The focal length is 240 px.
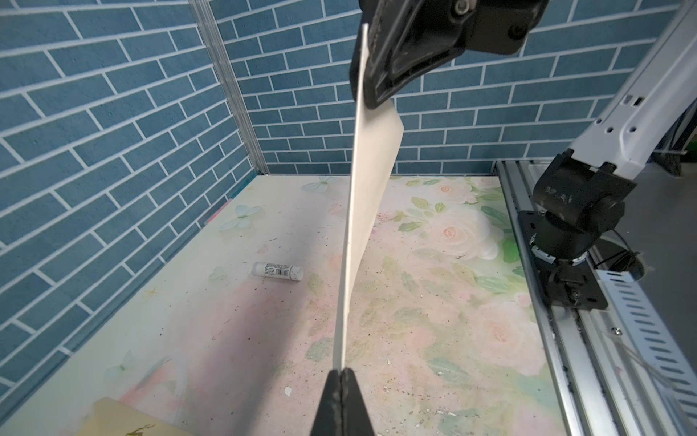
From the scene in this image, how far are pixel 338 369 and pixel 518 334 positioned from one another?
347mm

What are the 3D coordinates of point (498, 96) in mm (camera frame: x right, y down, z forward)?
(361, -299, 552)

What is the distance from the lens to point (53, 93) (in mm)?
401

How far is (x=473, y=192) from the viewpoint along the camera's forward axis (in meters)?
0.56

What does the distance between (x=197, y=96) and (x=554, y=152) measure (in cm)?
90.1

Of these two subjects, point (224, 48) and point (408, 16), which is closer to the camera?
point (408, 16)

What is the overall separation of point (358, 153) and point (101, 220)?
0.59 metres

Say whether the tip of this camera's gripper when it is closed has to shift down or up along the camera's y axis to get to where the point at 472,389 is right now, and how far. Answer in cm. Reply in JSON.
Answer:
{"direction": "down", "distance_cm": 11.8}

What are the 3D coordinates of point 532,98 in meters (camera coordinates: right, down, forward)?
(0.426, -0.287, 0.536)

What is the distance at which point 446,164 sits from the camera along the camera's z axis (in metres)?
0.68

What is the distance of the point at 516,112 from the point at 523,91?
4.0cm

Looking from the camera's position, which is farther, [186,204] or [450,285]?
[186,204]

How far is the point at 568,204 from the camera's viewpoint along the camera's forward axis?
31.4 cm

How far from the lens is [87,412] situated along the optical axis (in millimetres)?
351

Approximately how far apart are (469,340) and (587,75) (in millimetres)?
560

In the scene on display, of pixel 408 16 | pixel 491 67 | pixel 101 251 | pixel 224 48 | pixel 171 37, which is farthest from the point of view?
pixel 224 48

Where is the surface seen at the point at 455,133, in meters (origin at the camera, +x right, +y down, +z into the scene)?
(0.298, -0.251, 0.626)

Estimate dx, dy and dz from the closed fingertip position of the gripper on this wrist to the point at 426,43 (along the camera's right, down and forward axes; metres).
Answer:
(0.043, -0.140, 0.025)

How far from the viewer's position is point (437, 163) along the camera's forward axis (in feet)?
2.25

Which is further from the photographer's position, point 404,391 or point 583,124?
point 583,124

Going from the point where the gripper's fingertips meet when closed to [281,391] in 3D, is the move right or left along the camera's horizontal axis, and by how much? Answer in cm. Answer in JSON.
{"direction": "left", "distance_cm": 7.6}

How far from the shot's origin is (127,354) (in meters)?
0.41

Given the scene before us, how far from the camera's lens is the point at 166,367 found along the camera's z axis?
0.38 metres

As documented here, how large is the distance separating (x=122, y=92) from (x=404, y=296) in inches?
25.71

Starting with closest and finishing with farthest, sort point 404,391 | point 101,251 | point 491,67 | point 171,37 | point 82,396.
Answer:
point 404,391
point 82,396
point 101,251
point 491,67
point 171,37

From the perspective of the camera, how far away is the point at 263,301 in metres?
0.44

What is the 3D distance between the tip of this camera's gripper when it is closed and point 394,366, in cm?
26.5
